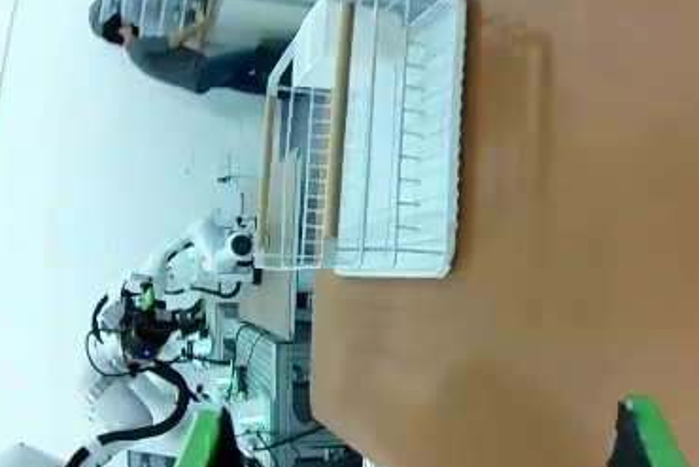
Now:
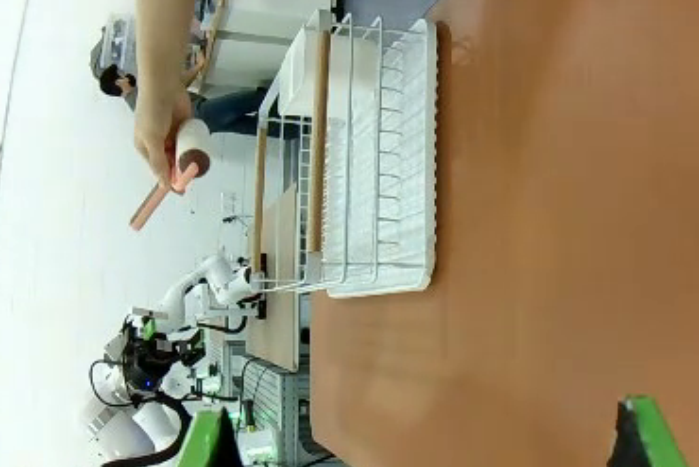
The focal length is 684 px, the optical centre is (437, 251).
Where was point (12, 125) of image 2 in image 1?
[8, 80]
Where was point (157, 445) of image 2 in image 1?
[155, 416]
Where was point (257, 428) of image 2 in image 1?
[250, 395]
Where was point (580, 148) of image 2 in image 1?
[624, 145]
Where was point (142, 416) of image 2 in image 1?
[139, 386]
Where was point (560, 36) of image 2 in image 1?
[604, 25]
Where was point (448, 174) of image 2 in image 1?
[472, 157]
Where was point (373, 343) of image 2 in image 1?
[379, 322]
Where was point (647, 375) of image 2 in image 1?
[688, 390]
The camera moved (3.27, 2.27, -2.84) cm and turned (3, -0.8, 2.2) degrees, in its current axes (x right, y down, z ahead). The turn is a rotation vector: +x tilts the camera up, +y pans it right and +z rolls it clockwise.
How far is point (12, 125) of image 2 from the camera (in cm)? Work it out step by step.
Same point in image 1: (8, 80)
Lens distortion: too large to triangulate
Depth ≈ 321.1 cm
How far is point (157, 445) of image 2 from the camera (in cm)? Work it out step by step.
Same point in image 1: (155, 416)
Lens distortion: too large to triangulate
Depth ≈ 120.1 cm
